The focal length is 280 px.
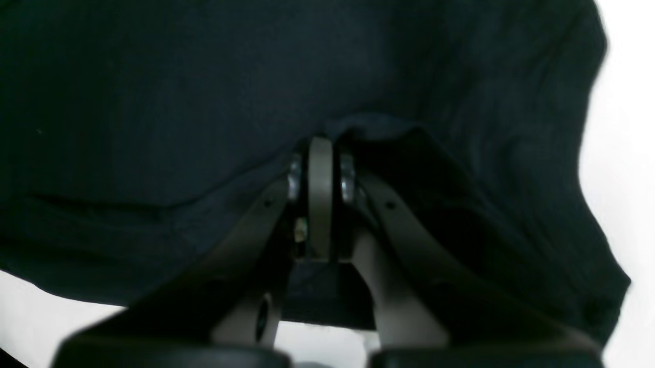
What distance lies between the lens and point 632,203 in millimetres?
154

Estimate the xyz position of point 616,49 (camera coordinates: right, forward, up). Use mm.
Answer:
(154, 146, 72)

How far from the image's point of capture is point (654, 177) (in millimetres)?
150

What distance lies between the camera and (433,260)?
0.209ft

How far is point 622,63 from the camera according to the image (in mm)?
147

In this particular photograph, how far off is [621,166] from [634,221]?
0.105 feet

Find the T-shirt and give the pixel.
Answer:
(153,102)

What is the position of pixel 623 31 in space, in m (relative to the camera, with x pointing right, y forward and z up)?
(0.157, 0.145, 0.081)

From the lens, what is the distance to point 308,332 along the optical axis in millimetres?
201

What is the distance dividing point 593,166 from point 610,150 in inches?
0.53

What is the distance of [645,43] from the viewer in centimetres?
14.4

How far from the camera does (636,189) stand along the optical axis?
15.3 cm

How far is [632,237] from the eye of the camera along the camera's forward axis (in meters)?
0.155
